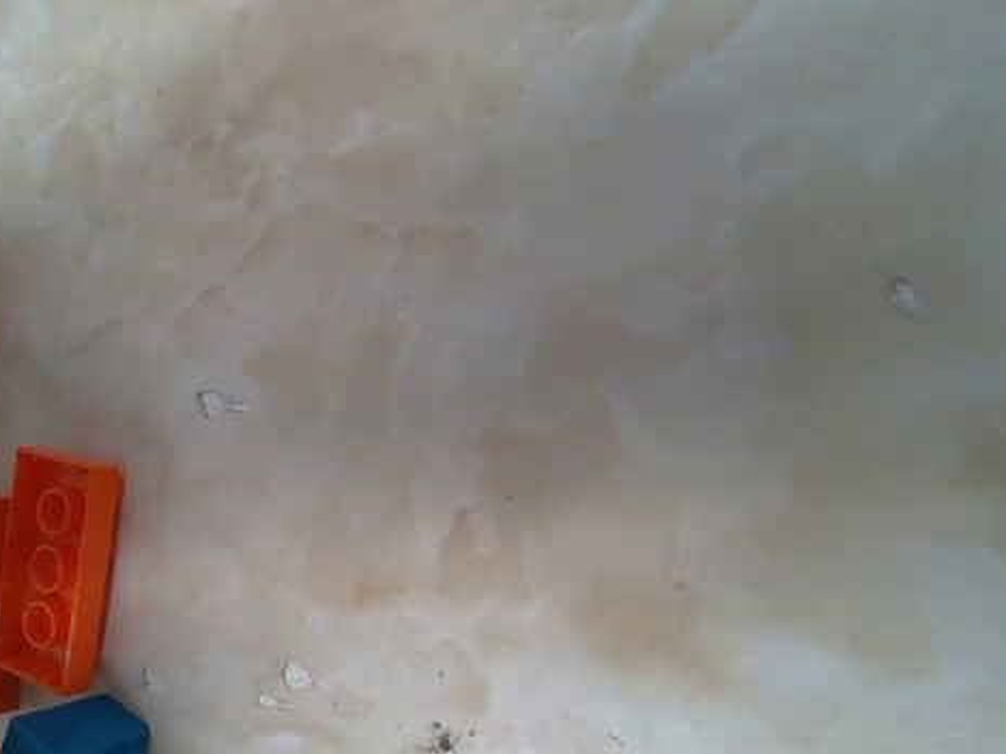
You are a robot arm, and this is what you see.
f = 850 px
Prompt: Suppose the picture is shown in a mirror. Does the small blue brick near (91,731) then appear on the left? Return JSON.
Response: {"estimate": "no"}

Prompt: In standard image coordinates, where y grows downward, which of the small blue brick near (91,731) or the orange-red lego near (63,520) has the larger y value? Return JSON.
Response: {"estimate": "the small blue brick"}

